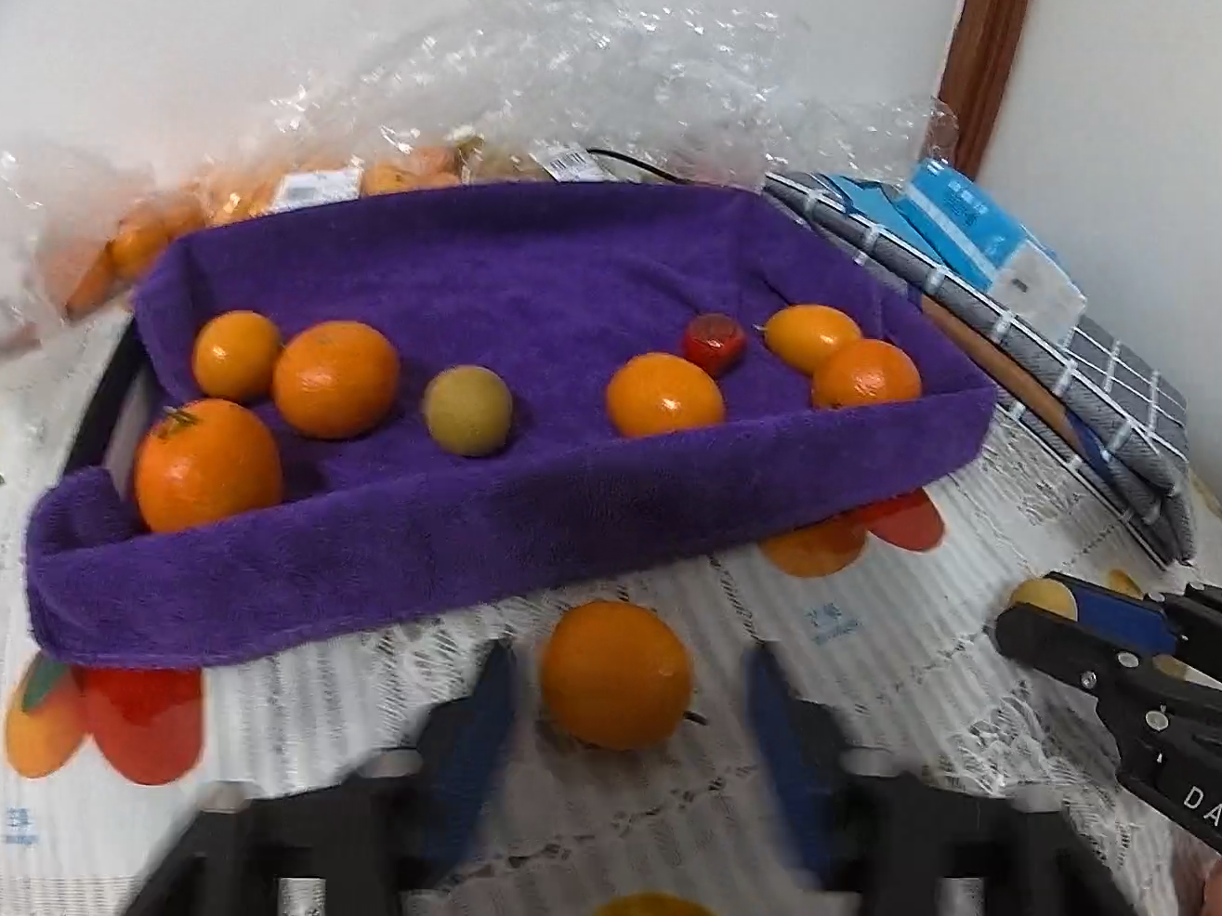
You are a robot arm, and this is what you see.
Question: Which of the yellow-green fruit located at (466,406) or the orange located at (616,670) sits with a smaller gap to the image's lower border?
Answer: the orange

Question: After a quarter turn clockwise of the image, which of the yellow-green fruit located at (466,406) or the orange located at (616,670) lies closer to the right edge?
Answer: the yellow-green fruit

